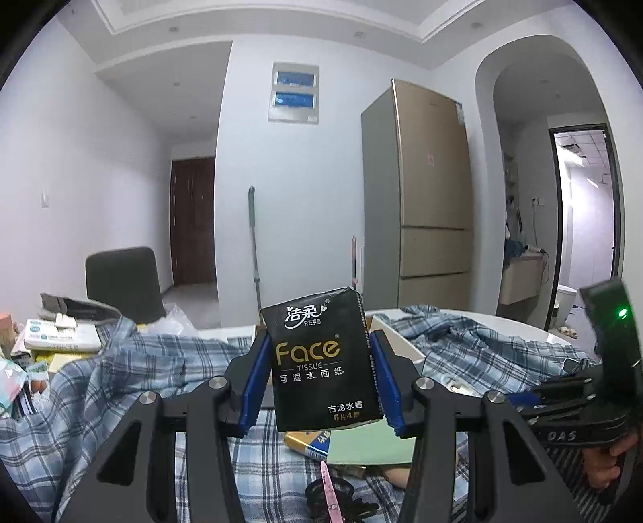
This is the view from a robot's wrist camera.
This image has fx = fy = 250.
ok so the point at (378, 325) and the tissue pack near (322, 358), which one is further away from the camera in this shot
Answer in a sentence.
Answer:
Checking the point at (378, 325) against the tissue pack near (322, 358), the farther from the camera turns out to be the point at (378, 325).
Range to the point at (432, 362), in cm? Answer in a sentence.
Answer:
The distance between the lens and the point at (432, 362) is 36.9 cm.
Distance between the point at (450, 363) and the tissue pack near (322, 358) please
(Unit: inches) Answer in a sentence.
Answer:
The segment joining the point at (450, 363) and the tissue pack near (322, 358) has a length of 14.5 in.
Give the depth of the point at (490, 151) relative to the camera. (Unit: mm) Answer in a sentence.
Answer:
In camera coordinates, the point at (490, 151) has a depth of 1286 mm.
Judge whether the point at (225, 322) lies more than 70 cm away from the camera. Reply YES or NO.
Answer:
YES
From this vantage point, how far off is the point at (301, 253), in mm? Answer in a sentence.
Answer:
The point at (301, 253) lies at roughly 1527 mm from the camera.
